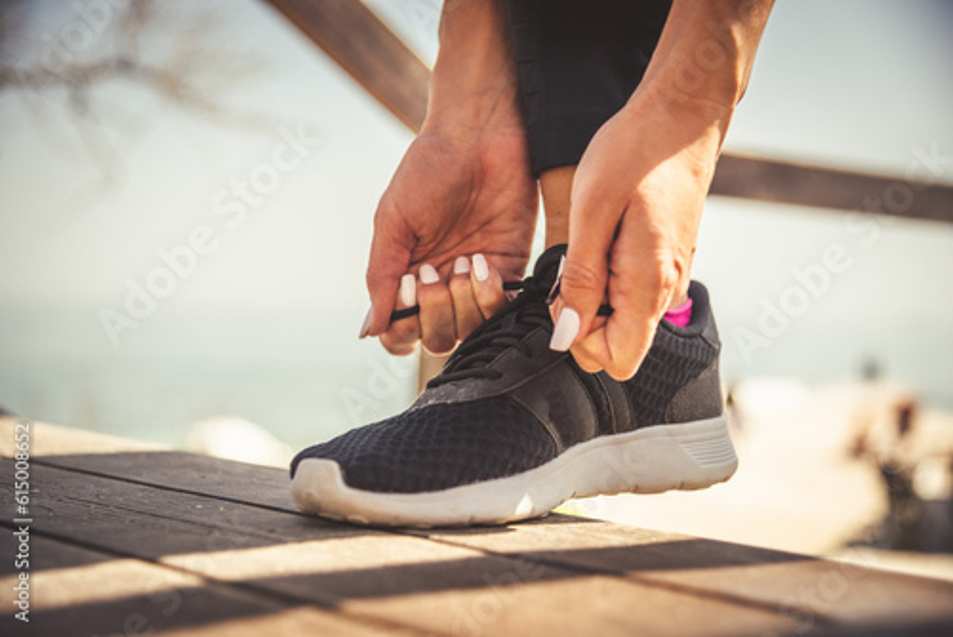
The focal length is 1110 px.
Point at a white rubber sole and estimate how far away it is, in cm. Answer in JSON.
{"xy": [536, 485], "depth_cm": 60.2}
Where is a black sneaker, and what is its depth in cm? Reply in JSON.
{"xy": [528, 426], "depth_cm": 60.8}
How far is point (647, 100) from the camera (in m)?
0.555
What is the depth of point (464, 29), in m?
0.779
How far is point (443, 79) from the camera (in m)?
0.786
